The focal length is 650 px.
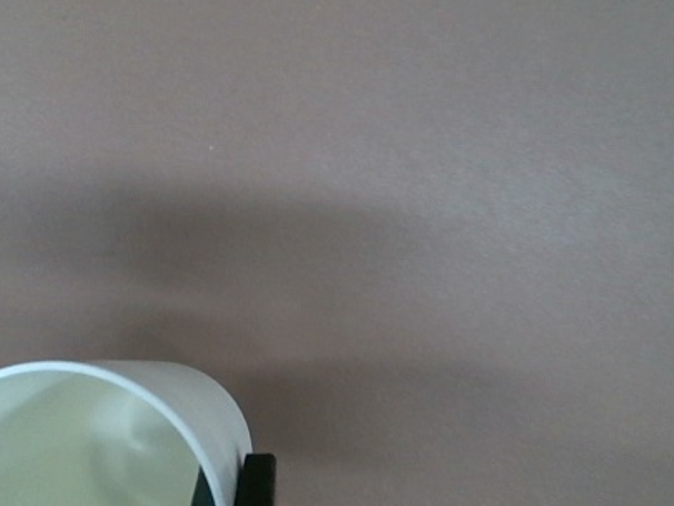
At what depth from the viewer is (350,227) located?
0.237 metres

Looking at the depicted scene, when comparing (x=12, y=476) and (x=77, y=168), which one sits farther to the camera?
(x=77, y=168)

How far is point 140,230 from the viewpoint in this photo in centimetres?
24.0

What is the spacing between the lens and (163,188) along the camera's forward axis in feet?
0.785

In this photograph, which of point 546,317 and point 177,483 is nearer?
point 177,483

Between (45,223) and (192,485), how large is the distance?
0.116 metres

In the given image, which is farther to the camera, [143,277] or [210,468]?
[143,277]

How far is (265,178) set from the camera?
0.779 feet

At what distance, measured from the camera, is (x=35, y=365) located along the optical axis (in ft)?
0.439

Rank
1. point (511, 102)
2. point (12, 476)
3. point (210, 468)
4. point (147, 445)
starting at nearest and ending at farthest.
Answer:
point (210, 468)
point (12, 476)
point (147, 445)
point (511, 102)

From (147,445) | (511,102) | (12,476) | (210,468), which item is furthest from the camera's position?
(511,102)

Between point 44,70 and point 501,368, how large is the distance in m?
0.205

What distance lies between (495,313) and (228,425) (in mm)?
110

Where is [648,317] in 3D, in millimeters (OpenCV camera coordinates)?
(108, 23, 235)

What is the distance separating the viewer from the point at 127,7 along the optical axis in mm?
236

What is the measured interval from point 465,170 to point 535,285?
0.157 ft

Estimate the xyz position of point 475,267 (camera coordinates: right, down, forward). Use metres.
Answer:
(0.049, 0.005, 0.236)

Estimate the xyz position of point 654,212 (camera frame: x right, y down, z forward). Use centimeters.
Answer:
(11.0, -1.4, 23.3)

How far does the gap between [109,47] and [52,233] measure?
7.5 cm

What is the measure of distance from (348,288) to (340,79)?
7.6 centimetres

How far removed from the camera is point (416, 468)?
241 millimetres

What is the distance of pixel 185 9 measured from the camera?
0.772 feet

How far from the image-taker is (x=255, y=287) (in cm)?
24.0
